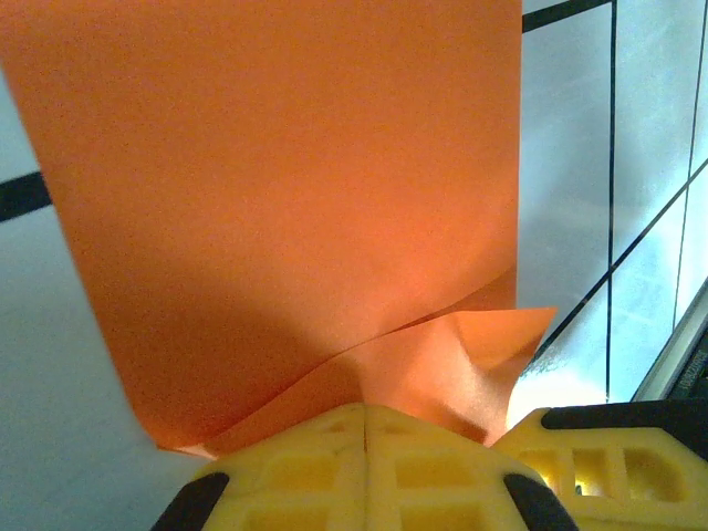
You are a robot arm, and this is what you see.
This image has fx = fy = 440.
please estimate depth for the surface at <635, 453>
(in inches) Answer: I'd say 3.8 inches.
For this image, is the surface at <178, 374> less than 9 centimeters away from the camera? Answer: yep
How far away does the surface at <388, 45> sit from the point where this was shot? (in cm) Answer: Estimated at 7.9 centimeters.
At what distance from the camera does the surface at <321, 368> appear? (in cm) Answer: That's 8.4 centimeters.
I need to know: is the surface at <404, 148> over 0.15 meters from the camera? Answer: nope
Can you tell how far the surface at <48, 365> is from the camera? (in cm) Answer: Roughly 5.4 centimeters.
